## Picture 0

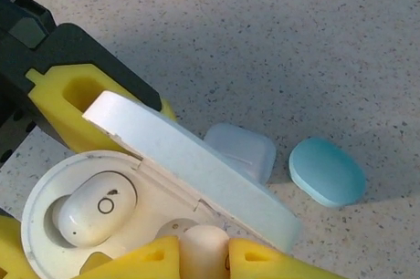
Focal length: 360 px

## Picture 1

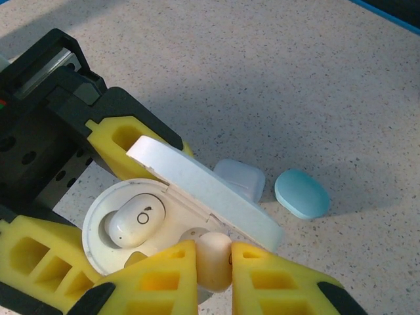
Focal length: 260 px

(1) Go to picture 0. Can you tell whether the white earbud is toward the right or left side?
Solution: left
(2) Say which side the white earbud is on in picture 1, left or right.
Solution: left
